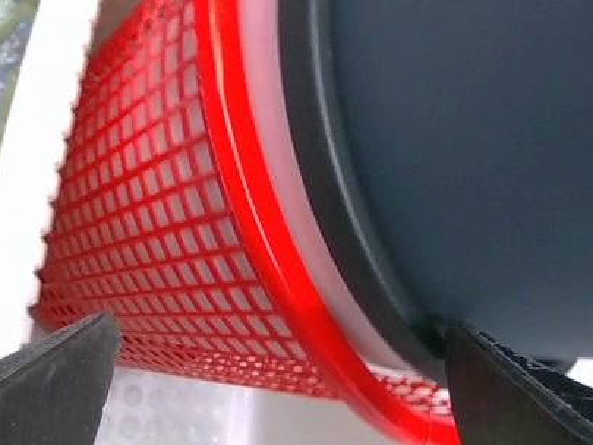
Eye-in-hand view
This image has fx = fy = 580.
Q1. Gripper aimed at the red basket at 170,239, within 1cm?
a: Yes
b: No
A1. b: No

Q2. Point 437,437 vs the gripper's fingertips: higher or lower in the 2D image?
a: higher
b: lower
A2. b: lower

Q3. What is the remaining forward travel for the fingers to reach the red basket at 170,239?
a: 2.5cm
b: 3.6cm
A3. b: 3.6cm

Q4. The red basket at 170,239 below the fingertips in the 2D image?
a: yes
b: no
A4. b: no

